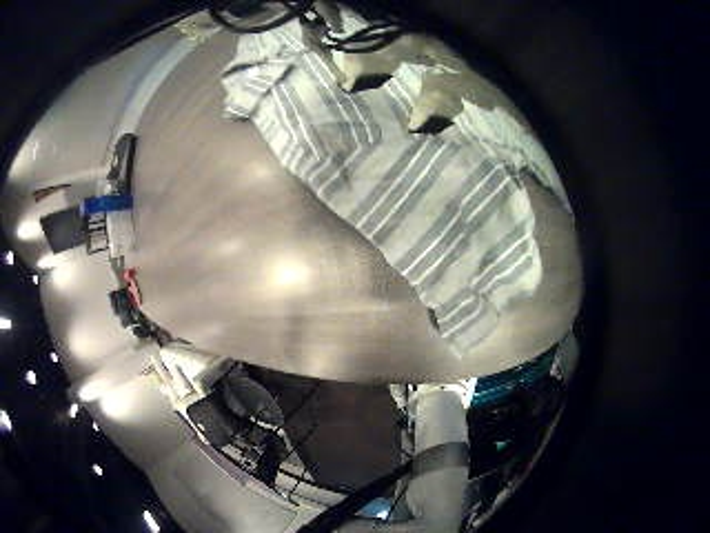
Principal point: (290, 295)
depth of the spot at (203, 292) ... 12.0 inches
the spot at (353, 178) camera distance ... 5.0 inches
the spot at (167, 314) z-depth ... 18.8 inches
